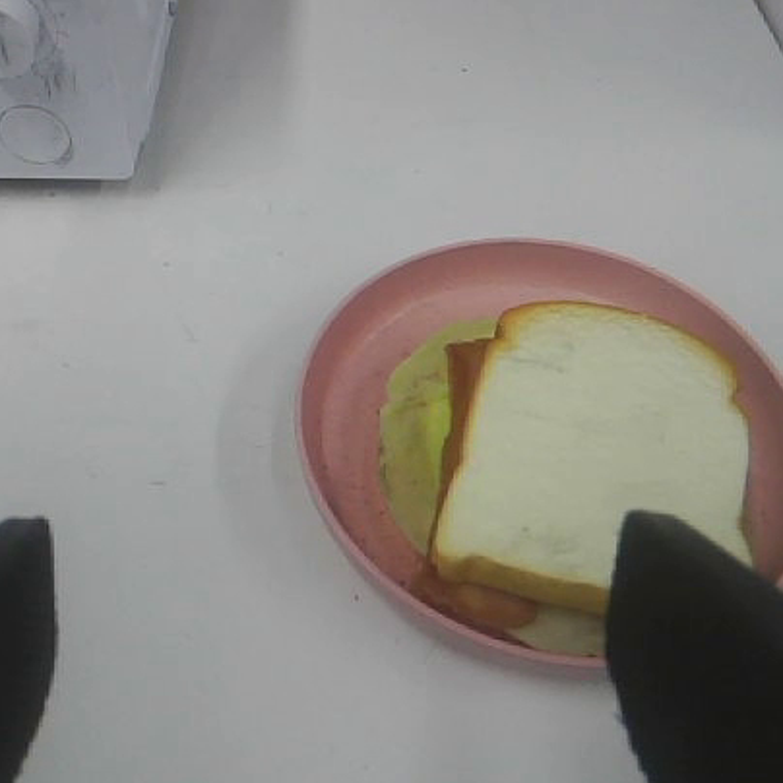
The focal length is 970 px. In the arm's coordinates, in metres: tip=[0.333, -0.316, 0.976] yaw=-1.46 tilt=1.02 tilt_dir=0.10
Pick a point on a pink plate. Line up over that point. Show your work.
Pink plate: at (464, 281)
Spot straight below the gripper: below the picture
Gap right in the picture ≈ 0.075 m
Gap up in the picture ≈ 0.252 m
Picture right, in the arm's axes = (cos(yaw), sin(yaw)) = (cos(-1.46), sin(-1.46)) = (0.111, -0.994)
Picture up, in the arm's axes = (-sin(yaw), cos(yaw)) = (0.994, 0.111)
Move = gap right * picture right + gap up * picture up = 0.075 * (0.111, -0.994) + 0.252 * (0.994, 0.111) = (0.259, -0.047) m
Target = tip + move = (0.333, -0.316) + (0.259, -0.047) = (0.592, -0.363) m
Length of the move = sqrt(0.259^2 + (-0.047)^2) = 0.263 m
Already lined up (within 0.02 m)? 0.263 >= 0.02, so no
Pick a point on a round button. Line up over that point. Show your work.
Round button: at (33, 132)
Spot straight below the gripper: below the picture
Gap right in the picture ≈ -0.138 m
Gap up in the picture ≈ 0.330 m
Picture right, in the arm's axes = (cos(yaw), sin(yaw)) = (cos(-1.46), sin(-1.46)) = (0.111, -0.994)
Picture up, in the arm's axes = (-sin(yaw), cos(yaw)) = (0.994, 0.111)
Move = gap right * picture right + gap up * picture up = -0.138 * (0.111, -0.994) + 0.330 * (0.994, 0.111) = (0.313, 0.174) m
Target = tip + move = (0.333, -0.316) + (0.313, 0.174) = (0.646, -0.142) m
Length of the move = sqrt(0.313^2 + 0.174^2) = 0.358 m
Already lined up (within 0.02 m)? 0.358 >= 0.02, so no
